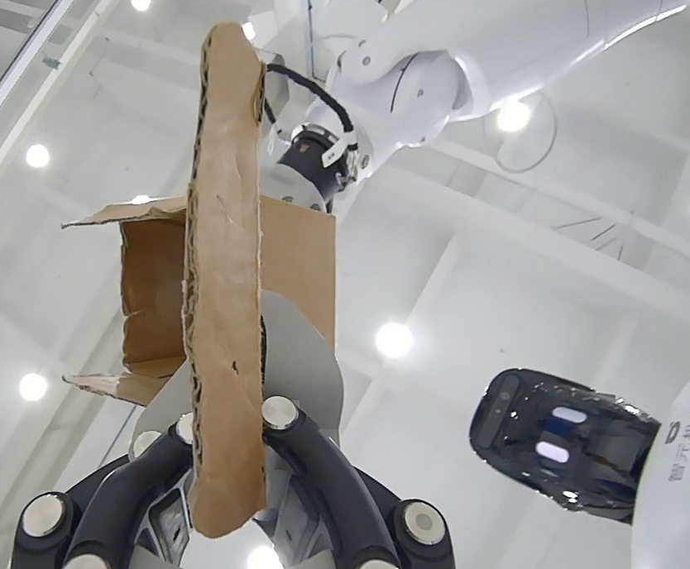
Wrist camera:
- camera depth of the spot at (616, 136) (m): 4.05
- more distant of the spot at (428, 435) / the spot at (275, 194): spot at (428, 435)
- the spot at (231, 134) depth from viewpoint (m): 0.08
- Euclidean distance the spot at (231, 134) to the spot at (616, 136) (m): 4.81
- point-to-point distance the spot at (11, 287)–the spot at (428, 435) (m): 4.41
- range to the spot at (11, 287) (m): 3.52
- the spot at (124, 120) observed depth (m): 3.91
- camera depth of the spot at (592, 271) (m): 3.83
